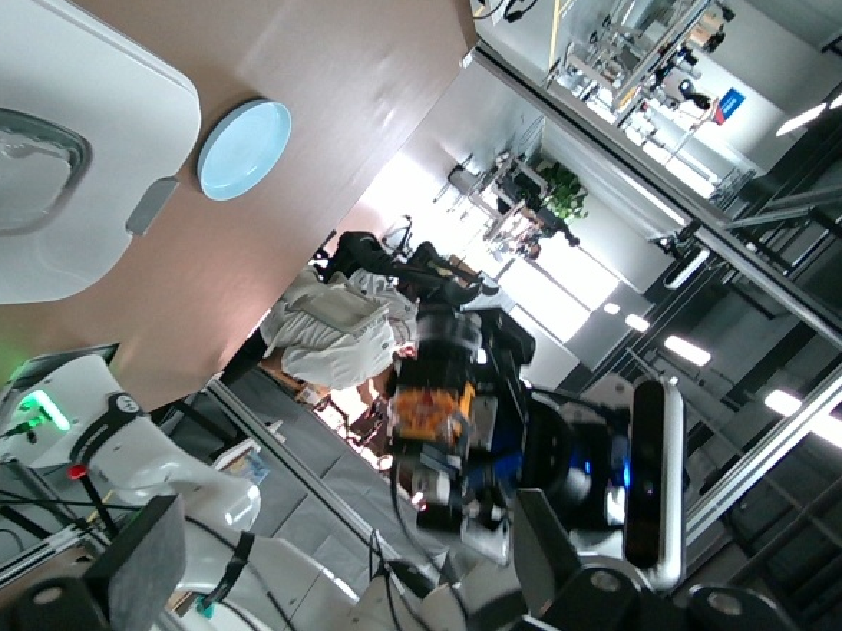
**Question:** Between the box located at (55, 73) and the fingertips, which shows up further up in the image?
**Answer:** the box located at (55, 73)

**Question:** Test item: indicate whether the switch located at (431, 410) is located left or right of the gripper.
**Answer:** right

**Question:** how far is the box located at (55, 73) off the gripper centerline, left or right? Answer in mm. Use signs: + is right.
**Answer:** -211

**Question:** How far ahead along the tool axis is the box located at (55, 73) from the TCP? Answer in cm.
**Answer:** 21.8

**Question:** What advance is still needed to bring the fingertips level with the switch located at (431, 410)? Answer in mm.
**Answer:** 133

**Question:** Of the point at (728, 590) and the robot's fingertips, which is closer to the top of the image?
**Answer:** the robot's fingertips

